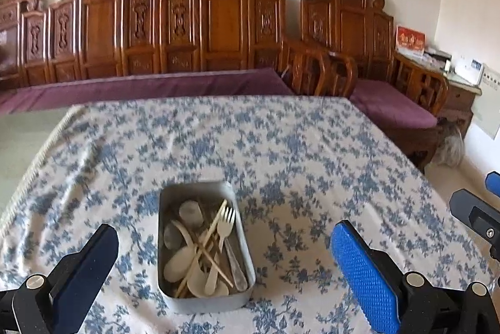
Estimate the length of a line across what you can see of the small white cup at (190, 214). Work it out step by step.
Physical span ≈ 5.1 cm
Endpoints: (185, 201), (196, 228)
Span in the image = √((196 - 185)² + (228 - 201)²) = 29 px
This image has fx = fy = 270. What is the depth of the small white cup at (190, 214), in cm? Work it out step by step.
Depth = focal length × physical span / span in the image = 270 × 5.1 / 29 = 47.5 cm
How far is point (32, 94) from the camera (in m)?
1.208
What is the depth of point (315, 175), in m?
0.558
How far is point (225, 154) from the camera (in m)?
0.610
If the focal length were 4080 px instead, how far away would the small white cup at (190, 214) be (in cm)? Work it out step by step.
Depth = focal length × physical span / span in the image = 4080 × 5.1 / 29 = 717.5 cm
